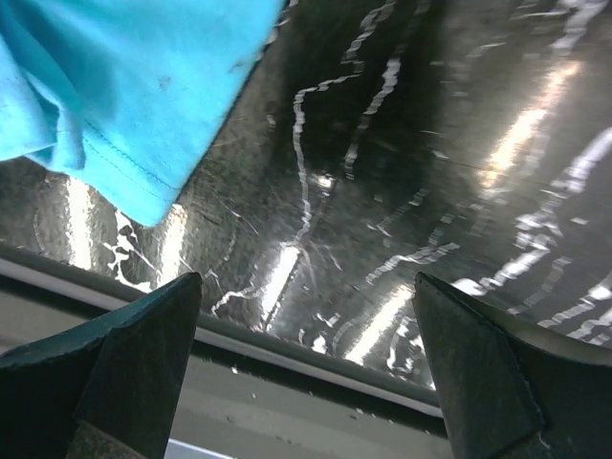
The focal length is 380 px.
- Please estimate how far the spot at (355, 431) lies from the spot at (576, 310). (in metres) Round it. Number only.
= 0.16
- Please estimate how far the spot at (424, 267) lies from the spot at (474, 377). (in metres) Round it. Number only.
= 0.08
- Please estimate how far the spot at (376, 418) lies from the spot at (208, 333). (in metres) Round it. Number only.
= 0.12
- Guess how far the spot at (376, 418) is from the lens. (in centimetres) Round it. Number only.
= 25
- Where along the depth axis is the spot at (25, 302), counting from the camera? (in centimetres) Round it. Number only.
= 22
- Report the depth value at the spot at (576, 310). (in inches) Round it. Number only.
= 7
